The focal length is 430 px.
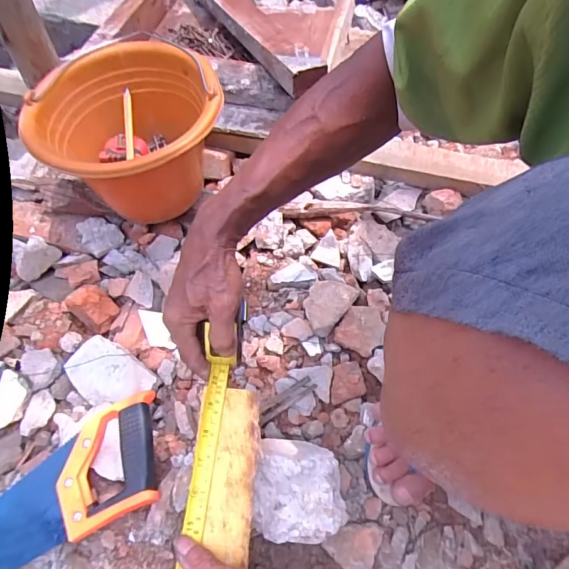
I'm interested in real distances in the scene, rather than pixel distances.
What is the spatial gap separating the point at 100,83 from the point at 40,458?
0.50 meters

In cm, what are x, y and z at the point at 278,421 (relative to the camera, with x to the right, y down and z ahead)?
(-0.7, 16.2, 50.9)

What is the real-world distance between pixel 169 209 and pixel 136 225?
0.06m

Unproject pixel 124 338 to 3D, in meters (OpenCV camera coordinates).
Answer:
(-0.221, 0.074, 0.596)

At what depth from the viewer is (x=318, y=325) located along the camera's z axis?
0.56 meters

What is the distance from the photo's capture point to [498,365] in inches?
4.21

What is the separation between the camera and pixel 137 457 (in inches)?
18.94

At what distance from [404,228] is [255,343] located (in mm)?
313

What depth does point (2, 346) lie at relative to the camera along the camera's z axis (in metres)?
0.58

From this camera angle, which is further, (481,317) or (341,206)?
(341,206)

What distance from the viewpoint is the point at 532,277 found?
105 mm

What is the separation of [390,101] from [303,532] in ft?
1.30

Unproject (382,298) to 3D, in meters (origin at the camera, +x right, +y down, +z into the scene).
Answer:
(0.134, 0.019, 0.592)

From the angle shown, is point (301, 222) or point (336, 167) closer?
point (336, 167)

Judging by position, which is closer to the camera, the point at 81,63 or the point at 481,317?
the point at 481,317

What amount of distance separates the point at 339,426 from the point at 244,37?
0.60 meters

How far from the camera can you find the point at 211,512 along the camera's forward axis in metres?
0.38

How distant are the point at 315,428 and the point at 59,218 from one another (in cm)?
50.4

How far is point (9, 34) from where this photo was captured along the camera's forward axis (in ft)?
2.01

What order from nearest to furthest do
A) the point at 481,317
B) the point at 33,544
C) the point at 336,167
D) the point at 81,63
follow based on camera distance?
1. the point at 481,317
2. the point at 336,167
3. the point at 33,544
4. the point at 81,63

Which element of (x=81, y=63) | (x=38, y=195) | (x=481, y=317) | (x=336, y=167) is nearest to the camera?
(x=481, y=317)

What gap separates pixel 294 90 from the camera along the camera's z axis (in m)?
0.61

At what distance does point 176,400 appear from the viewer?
0.55 m
